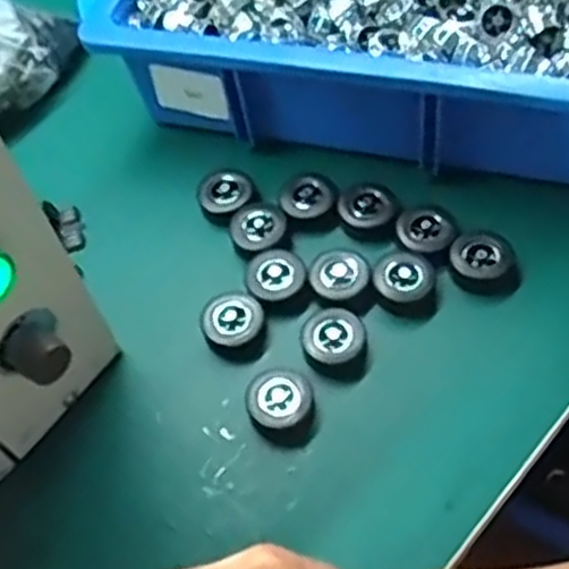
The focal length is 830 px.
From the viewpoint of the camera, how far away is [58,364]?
16.49 inches

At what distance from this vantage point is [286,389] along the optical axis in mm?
458

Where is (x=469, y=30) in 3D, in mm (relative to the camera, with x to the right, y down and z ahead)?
(113, -155, 505)

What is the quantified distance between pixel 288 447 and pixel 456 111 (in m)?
0.214

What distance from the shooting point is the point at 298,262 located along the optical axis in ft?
1.649

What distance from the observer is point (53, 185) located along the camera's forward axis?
0.698m

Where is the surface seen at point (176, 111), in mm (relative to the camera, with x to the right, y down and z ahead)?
(-74, -118, 574)

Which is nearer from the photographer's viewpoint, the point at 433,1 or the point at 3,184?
the point at 3,184

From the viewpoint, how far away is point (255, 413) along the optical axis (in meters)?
0.454

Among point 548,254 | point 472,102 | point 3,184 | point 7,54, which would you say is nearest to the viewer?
point 3,184

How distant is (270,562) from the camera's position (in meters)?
0.356

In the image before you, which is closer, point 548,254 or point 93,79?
point 548,254

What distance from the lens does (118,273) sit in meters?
0.735

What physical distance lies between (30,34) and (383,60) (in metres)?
0.270

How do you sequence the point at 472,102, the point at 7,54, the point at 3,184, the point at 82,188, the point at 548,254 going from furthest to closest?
the point at 82,188
the point at 7,54
the point at 548,254
the point at 472,102
the point at 3,184

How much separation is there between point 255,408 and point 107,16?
0.847 feet

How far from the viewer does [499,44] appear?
49.6cm

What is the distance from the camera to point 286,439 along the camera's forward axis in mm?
456

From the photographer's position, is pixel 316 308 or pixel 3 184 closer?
pixel 3 184

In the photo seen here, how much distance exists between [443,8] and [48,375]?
330 millimetres

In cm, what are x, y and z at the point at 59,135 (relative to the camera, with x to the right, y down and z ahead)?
(-18.0, -11.9, 67.4)

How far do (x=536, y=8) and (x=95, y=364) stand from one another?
333 mm

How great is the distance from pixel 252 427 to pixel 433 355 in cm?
12.0
